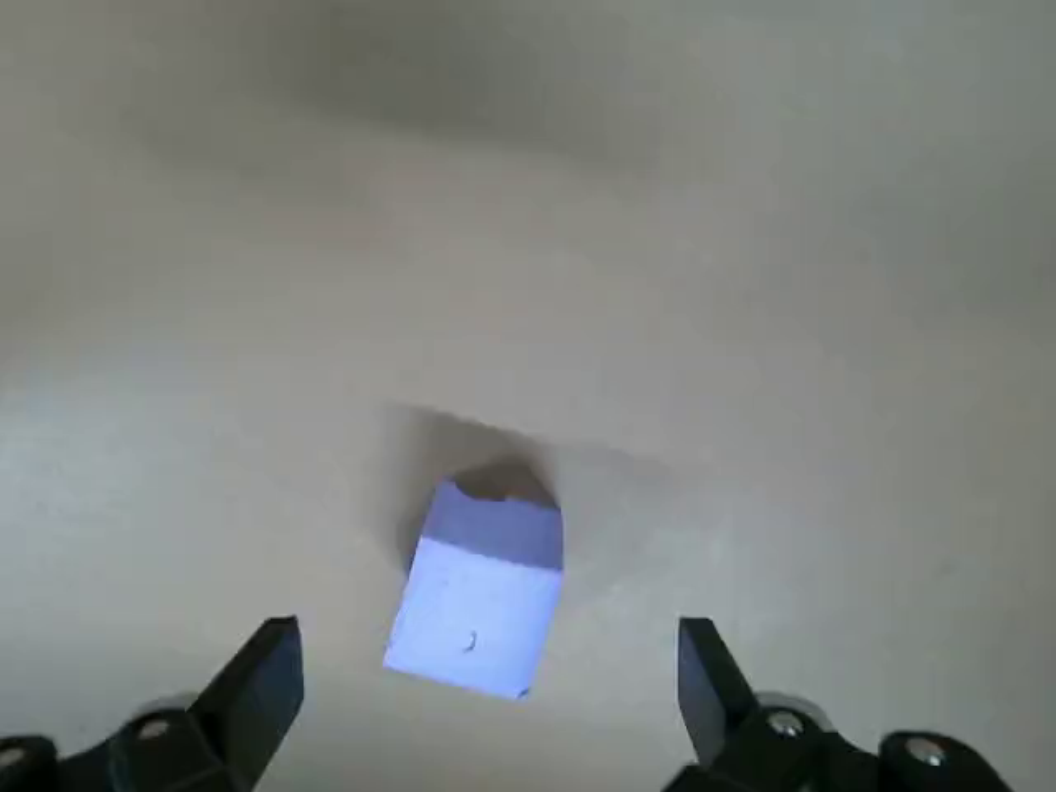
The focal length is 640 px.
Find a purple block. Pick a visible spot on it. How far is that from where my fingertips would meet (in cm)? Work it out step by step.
Where the fingertips would meet: at (495, 622), depth ≈ 15.6 cm
Purple block: at (482, 589), depth ≈ 23.2 cm
Forward = object depth - fingertip depth = 23.2 - 15.6 = 7.6 cm
Right of the fingertips ≈ -0.9 cm
Down from the fingertips ≈ 1.5 cm
Straight-line distance = √(forward² + right² + down²) = √(7.6² + (-0.9)² + 1.5²) = 7.8 cm
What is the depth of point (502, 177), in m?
0.265
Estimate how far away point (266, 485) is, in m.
0.299
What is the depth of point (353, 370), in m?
0.286
